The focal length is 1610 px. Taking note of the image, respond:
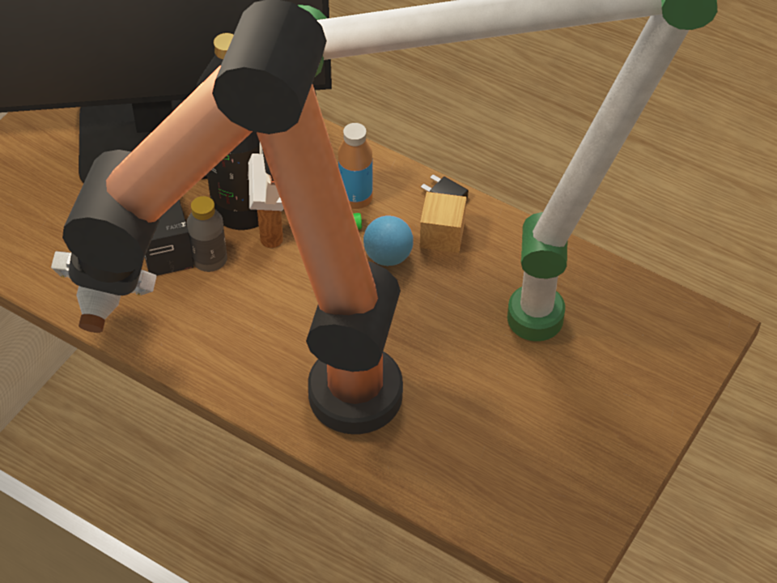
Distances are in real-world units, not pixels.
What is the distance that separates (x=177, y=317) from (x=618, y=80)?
694mm

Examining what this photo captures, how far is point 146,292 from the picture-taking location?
6.387 ft

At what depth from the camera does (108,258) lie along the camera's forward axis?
1.74 metres

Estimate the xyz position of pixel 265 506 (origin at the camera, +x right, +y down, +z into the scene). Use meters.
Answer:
(-0.214, 0.375, 2.804)

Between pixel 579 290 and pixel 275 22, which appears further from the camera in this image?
pixel 579 290

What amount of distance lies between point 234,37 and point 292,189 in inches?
7.15

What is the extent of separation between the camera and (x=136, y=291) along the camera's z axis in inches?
77.00

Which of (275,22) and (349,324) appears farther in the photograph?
(349,324)

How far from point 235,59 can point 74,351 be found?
154.9cm

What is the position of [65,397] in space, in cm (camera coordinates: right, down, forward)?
(-59.2, 19.5, 294.1)

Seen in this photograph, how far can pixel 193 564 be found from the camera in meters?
2.73

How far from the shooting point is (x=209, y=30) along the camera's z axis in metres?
2.15

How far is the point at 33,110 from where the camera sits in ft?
7.68

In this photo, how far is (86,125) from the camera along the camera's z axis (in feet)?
7.58

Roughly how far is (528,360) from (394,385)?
18.7cm

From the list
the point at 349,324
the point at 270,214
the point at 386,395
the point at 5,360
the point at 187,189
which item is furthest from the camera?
the point at 5,360

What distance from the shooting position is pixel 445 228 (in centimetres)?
214.7
